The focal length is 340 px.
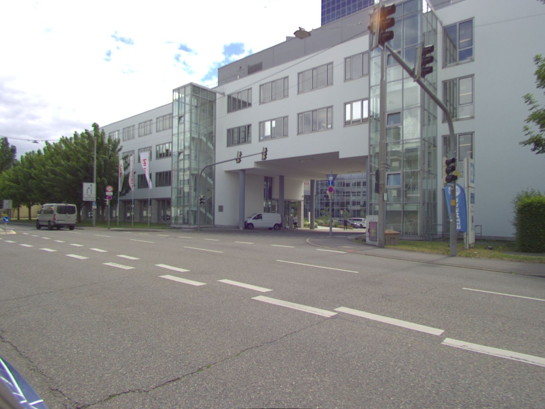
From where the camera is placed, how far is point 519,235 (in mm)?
17145

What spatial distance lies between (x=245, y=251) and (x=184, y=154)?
83.7ft

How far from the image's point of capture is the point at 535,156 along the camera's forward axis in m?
19.6

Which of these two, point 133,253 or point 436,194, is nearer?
point 133,253

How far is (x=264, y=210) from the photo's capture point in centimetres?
3820

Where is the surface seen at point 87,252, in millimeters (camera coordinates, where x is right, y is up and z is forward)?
(-5844, -1481, 10818)

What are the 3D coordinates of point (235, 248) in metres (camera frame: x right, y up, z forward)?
(-1.39, -1.62, 13.03)

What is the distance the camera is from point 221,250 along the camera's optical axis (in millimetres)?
12201

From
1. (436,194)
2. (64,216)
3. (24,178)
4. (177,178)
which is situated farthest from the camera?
(24,178)

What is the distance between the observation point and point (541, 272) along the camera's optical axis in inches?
318

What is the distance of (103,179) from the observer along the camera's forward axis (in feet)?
129

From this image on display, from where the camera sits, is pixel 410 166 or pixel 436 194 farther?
pixel 410 166

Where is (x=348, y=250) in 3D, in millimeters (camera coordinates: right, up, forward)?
(2796, -1646, 12400)

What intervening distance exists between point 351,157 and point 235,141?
15.1m

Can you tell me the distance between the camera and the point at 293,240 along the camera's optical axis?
16.4 metres

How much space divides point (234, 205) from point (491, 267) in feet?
103

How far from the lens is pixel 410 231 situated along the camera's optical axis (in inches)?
782

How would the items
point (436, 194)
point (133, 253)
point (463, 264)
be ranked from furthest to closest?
point (436, 194) → point (133, 253) → point (463, 264)

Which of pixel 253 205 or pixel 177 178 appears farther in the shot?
pixel 253 205

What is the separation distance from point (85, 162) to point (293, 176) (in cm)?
2531

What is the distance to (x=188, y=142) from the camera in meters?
41.8

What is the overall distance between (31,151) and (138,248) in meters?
64.4

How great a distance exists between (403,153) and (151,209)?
1622 inches
